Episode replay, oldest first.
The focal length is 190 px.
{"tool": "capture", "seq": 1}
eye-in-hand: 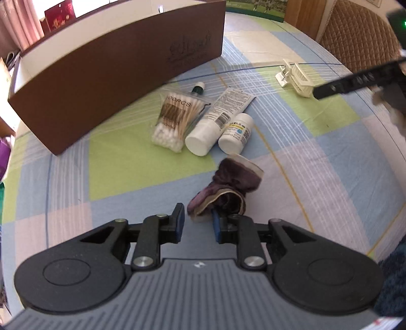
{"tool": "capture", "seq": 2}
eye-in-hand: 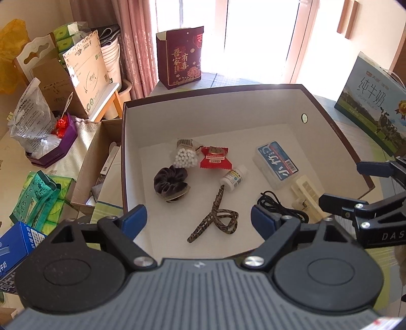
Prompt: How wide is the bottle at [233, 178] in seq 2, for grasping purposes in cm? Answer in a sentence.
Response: The bottle at [233, 178] in seq 2 is approximately 3 cm in width.

